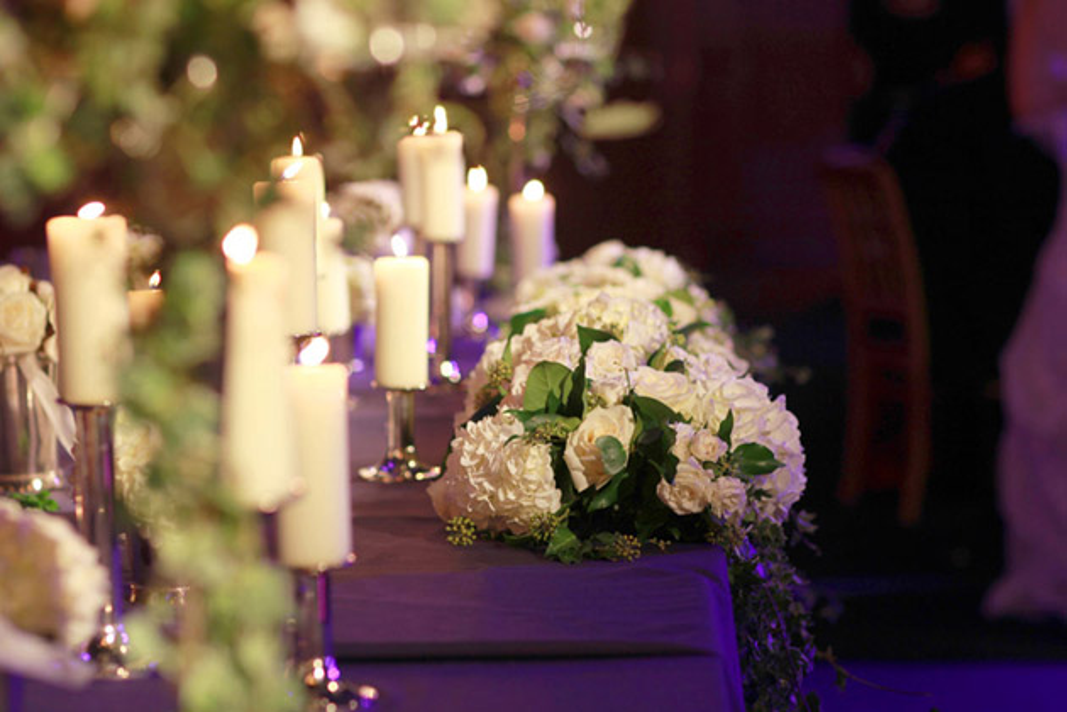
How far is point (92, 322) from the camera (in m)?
2.376
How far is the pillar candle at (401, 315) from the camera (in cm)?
288.5
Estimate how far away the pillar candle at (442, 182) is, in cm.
332.7
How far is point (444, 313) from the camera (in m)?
3.519
